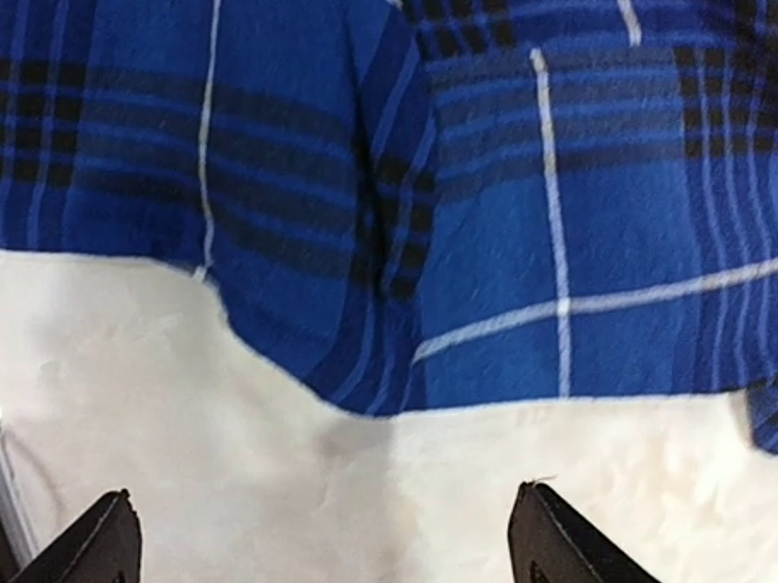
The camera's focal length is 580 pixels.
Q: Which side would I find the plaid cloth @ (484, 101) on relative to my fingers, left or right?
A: right
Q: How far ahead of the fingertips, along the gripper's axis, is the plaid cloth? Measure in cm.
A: 7 cm
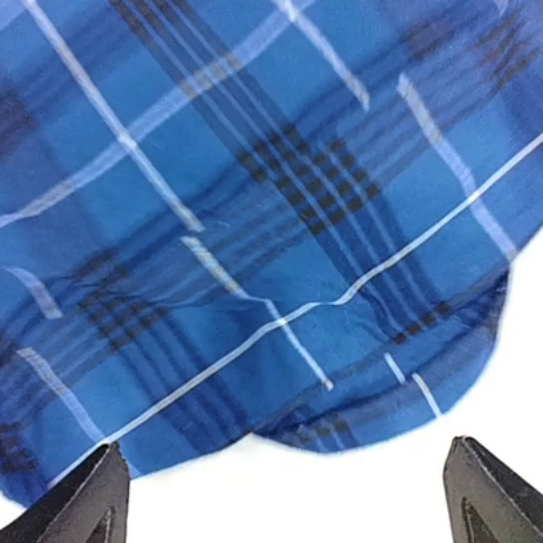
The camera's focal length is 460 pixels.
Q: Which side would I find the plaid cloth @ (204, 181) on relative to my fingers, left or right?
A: left
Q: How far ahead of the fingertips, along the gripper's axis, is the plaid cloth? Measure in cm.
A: 14 cm
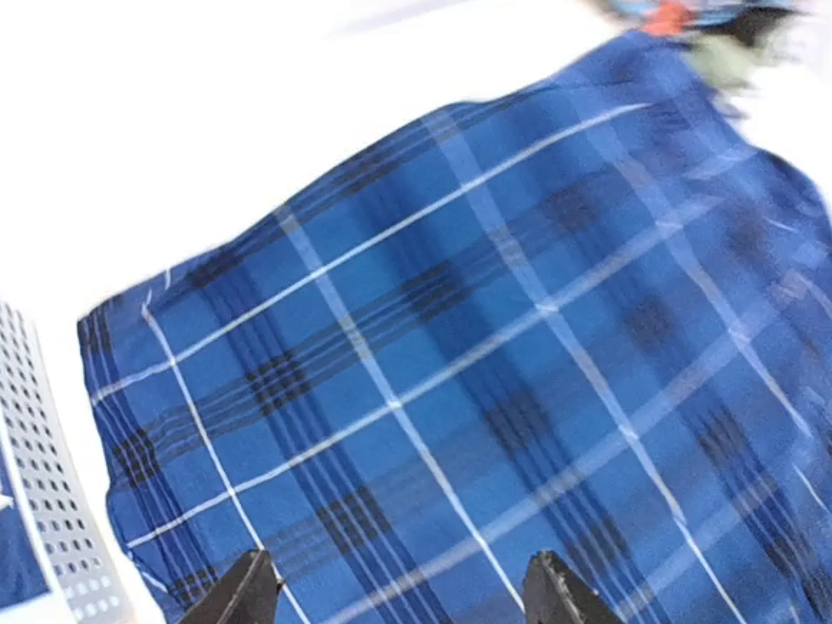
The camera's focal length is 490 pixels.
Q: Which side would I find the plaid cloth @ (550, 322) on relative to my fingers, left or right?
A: right
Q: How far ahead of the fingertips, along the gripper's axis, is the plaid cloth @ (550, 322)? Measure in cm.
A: 24 cm
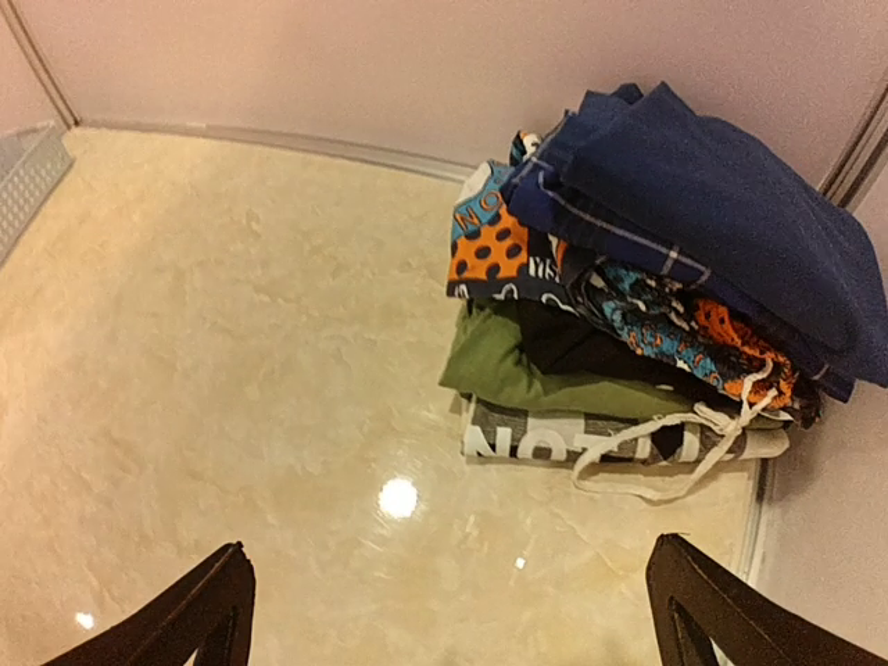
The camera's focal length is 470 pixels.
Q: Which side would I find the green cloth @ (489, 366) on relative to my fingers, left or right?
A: right
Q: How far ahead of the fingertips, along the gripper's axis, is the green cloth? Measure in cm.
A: 21 cm
